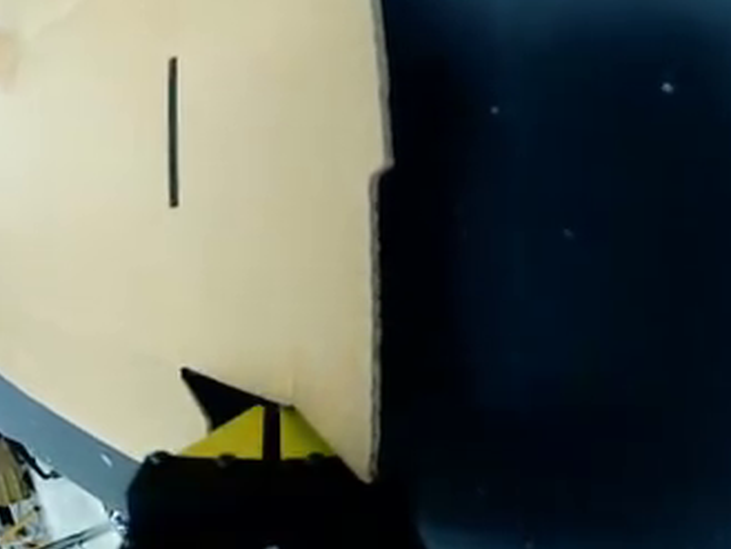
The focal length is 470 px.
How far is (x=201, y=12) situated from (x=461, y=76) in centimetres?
7.6

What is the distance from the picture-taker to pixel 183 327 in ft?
0.403

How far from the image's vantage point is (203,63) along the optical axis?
0.110 m

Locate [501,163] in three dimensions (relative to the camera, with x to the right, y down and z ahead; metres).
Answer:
(0.026, -0.020, 0.084)

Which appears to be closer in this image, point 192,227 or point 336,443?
point 336,443

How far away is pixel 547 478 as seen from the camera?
0.086 m

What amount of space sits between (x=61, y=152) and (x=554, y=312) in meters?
0.174

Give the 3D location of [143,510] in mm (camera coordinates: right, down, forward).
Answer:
(-33, 39, 61)

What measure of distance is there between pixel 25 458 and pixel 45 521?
0.774 meters

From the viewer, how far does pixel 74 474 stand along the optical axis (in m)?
0.180

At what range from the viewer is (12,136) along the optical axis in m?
0.172

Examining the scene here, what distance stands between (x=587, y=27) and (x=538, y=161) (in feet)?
0.091

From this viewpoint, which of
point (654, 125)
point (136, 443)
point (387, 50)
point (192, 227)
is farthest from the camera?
point (136, 443)

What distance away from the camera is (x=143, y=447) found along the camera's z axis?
13.9cm

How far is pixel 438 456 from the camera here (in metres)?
0.097

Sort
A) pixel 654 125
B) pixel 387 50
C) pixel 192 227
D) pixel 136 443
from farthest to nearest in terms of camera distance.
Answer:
1. pixel 136 443
2. pixel 192 227
3. pixel 387 50
4. pixel 654 125

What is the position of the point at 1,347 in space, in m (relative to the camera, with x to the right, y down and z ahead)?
(-0.198, 0.047, 0.199)

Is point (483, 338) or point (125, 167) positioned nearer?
point (483, 338)

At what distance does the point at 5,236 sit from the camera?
0.183 metres

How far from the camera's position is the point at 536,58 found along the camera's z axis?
0.077 metres

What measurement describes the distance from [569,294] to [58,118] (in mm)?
183

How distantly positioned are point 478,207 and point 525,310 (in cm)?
2.1
